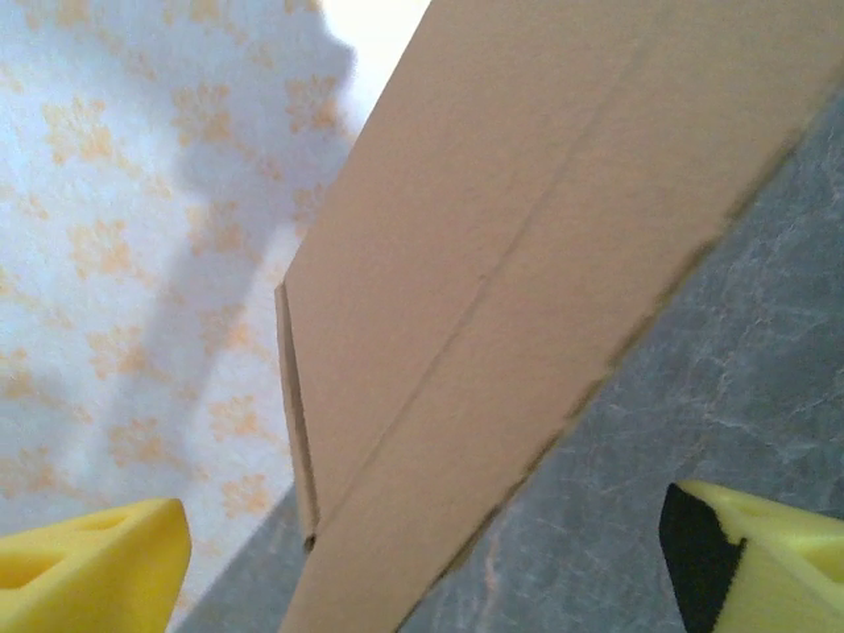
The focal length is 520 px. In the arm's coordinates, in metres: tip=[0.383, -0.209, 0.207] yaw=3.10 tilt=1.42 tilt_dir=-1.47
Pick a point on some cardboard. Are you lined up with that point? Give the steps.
Cardboard: at (555, 154)
Where the gripper would land if lowered straight down: (422, 509)
Gap right in the picture: about 0.053 m
Gap up in the picture: about 0.026 m
Picture right, in the arm's axes = (cos(yaw), sin(yaw)) = (cos(3.10), sin(3.10)) = (-0.999, 0.042)
Picture up, in the arm's axes = (-sin(yaw), cos(yaw)) = (-0.042, -0.999)
Move = gap right * picture right + gap up * picture up = 0.053 * (-0.999, 0.042) + 0.026 * (-0.042, -0.999) = (-0.054, -0.024) m
Target = tip + move = (0.383, -0.209) + (-0.054, -0.024) = (0.329, -0.233) m
Distance to move = sqrt((-0.054)^2 + (-0.024)^2) = 0.059 m
Lined up (within 0.02 m)? 0.059 >= 0.02, so no
